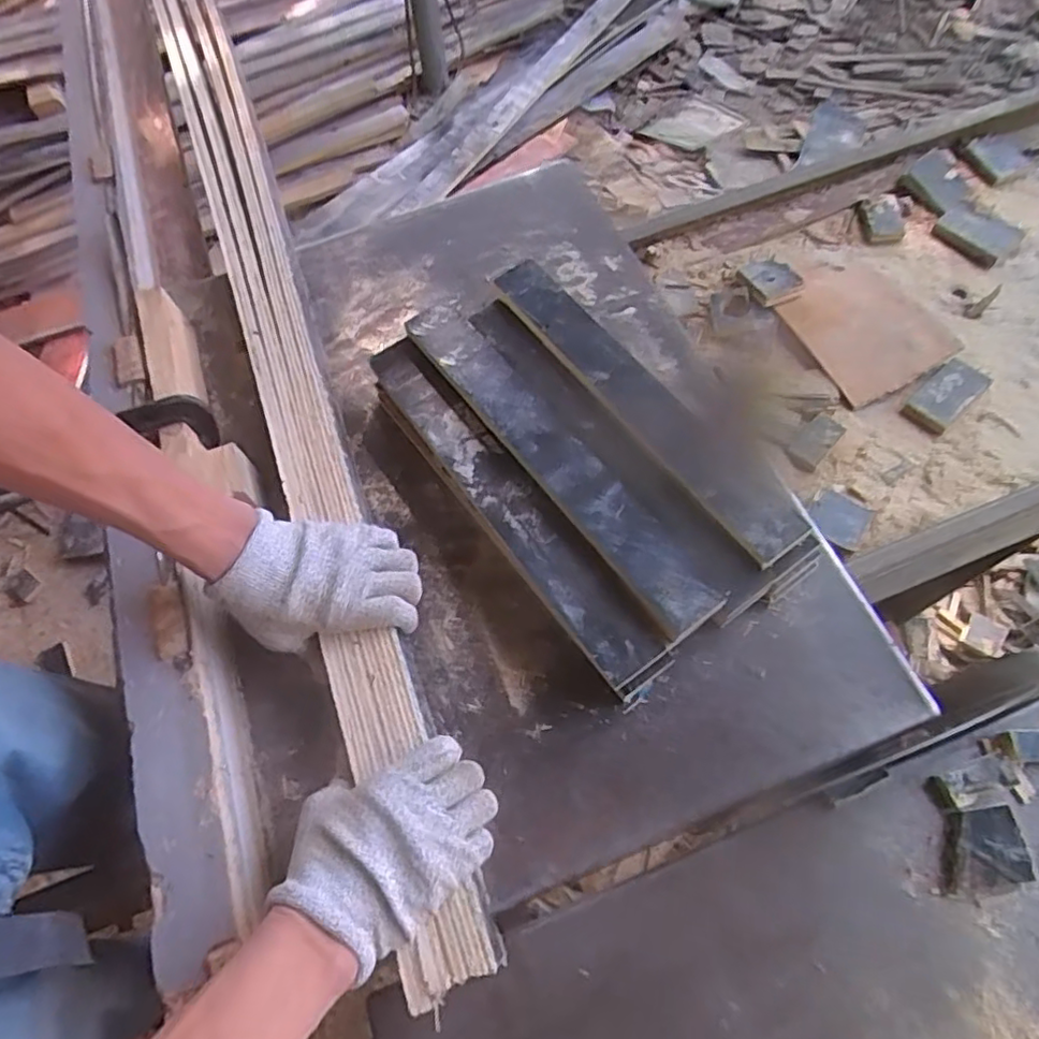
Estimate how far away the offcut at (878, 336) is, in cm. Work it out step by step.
Opposite edges: (798, 261), (900, 391)
Physical size: about 18.3 cm
Size in the image = sqrt((900 - 798)^2 + (391 - 261)^2) = 165 px
Focal length: about 650 px
Depth = focal length * physical size / size in the image = 650 * 18.3 / 165 = 72.1 cm
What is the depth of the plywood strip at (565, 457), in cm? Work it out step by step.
Opposite edges: (431, 310), (700, 625)
Physical size: about 34.6 cm
Size in the image = sqrt((700 - 431)^2 + (625 - 310)^2) = 414 px
Depth = focal length * physical size / size in the image = 650 * 34.6 / 414 = 54.3 cm
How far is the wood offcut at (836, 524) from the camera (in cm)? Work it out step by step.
Opposite edges: (811, 499), (864, 536)
Physical size: about 6.2 cm
Size in the image = sqrt((864 - 811)^2 + (536 - 499)^2) = 65 px
Depth = focal length * physical size / size in the image = 650 * 6.2 / 65 = 62.0 cm
